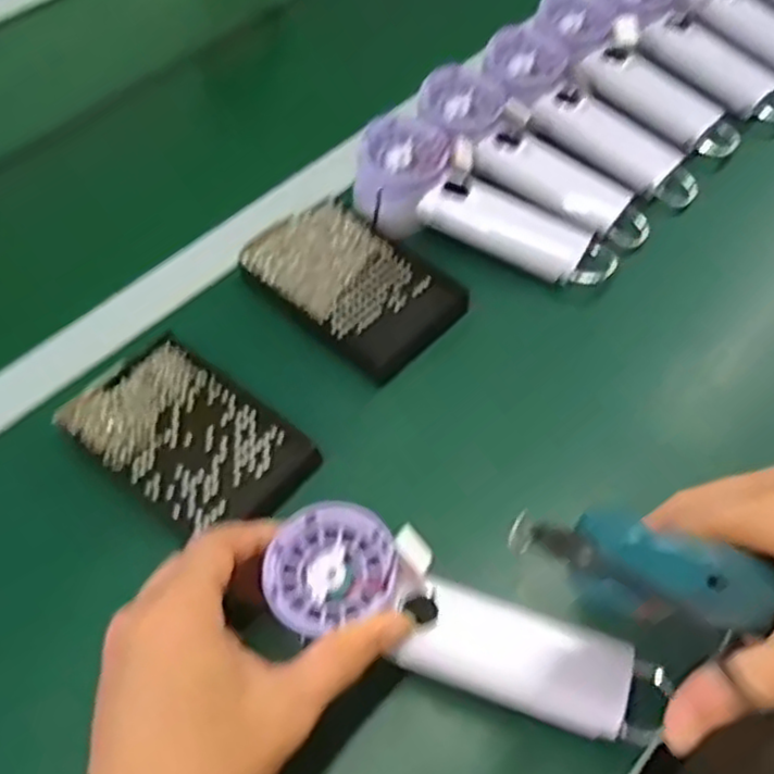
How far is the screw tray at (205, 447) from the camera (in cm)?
45.5
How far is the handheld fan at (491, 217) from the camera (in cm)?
54.4
